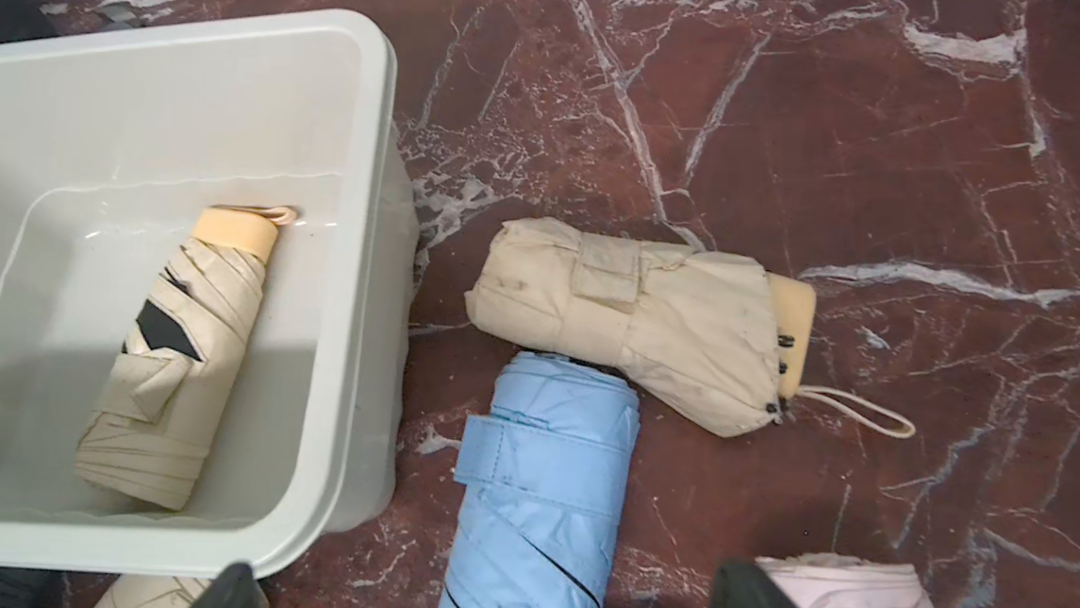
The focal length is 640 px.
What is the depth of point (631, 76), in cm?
42.6
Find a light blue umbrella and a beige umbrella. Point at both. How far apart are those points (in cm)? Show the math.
Light blue umbrella: at (542, 462), depth ≈ 29.2 cm
Beige umbrella: at (681, 316), depth ≈ 29.3 cm
Gap in the image plane ≈ 8.9 cm
Depth gap = 29.3 - 29.2 = 0.1 cm
Distance = √(gap in the image plane² + depth gap²) = √(8.9² + 0.1²) = 8.9 cm
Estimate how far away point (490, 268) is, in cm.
31.8
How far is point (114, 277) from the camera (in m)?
0.421
